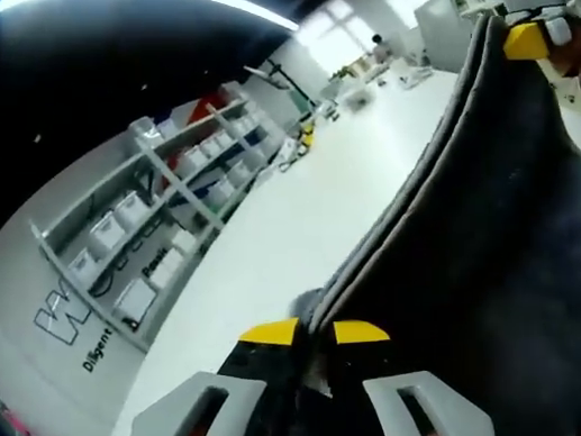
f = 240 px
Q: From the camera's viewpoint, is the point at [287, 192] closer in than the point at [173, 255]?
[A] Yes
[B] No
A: [A]
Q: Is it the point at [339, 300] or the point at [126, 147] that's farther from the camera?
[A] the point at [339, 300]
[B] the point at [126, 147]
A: [B]
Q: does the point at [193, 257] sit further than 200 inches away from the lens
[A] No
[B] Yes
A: [A]
